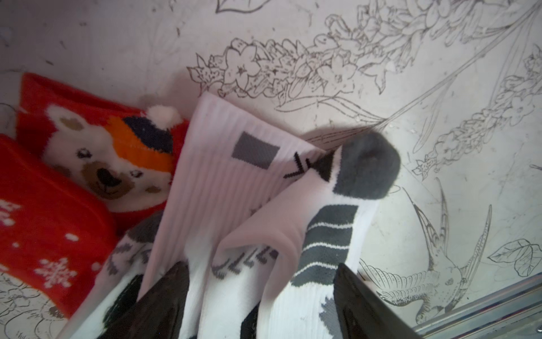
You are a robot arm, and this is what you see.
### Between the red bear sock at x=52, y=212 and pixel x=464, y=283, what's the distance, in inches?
Roughly 12 inches in a straight line.

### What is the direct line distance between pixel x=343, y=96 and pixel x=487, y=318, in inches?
Roughly 11 inches in a straight line.

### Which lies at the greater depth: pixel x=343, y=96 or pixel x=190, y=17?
The farther one is pixel x=343, y=96.

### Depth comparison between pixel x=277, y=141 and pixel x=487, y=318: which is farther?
It's pixel x=487, y=318.

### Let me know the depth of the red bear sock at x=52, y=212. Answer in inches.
That's 3 inches.

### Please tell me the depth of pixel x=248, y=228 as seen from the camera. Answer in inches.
The depth is 3 inches.

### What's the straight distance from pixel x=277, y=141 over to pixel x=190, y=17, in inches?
Looks like 3 inches.

